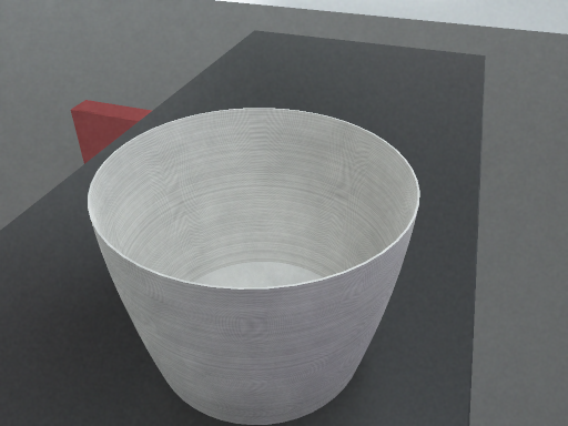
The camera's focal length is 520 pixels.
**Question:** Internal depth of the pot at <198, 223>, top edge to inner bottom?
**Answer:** 6.5 inches.

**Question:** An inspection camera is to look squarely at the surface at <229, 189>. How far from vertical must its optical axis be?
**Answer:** 82°.

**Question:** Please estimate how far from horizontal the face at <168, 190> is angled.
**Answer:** 83°.

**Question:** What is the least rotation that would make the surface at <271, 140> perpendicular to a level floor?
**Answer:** 5°.

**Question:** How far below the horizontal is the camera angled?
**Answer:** 36°.

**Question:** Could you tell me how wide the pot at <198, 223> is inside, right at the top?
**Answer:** 9.2 inches.

